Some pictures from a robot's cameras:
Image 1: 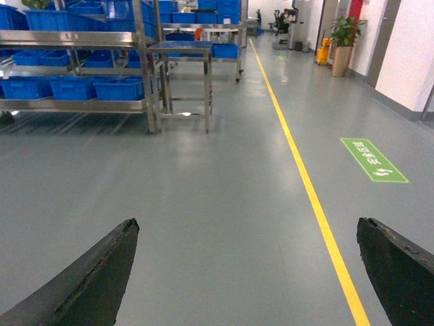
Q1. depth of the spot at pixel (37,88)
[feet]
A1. Somewhere near 8.0 feet.

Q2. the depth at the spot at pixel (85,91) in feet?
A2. It's roughly 7.9 feet from the lens.

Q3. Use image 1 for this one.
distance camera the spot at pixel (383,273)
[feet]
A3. Around 0.3 feet.

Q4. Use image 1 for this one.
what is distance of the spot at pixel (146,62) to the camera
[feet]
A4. 7.6 feet, roughly.

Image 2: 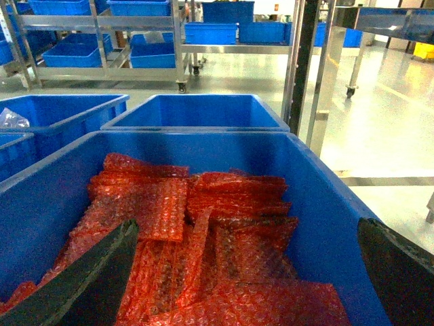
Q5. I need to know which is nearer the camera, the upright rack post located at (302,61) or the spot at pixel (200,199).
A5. The spot at pixel (200,199) is closer to the camera.

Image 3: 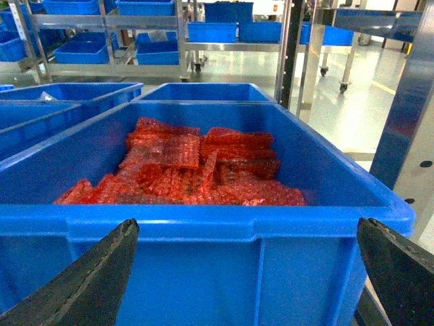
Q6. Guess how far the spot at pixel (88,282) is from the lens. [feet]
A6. Looks like 0.2 feet.

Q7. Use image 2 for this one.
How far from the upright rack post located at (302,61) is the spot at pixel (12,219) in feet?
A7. I'd say 2.2 feet.

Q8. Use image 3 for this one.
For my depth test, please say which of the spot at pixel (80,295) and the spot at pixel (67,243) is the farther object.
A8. the spot at pixel (67,243)

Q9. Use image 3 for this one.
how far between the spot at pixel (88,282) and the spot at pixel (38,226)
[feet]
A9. Somewhere around 0.5 feet.

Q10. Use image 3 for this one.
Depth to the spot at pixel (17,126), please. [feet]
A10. 1.4 feet or so.

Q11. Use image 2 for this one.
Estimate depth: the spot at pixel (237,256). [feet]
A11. It's roughly 1.1 feet from the lens.

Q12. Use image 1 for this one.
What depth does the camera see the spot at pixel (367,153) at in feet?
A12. Maybe 7.8 feet.

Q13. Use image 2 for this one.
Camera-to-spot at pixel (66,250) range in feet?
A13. 1.1 feet.

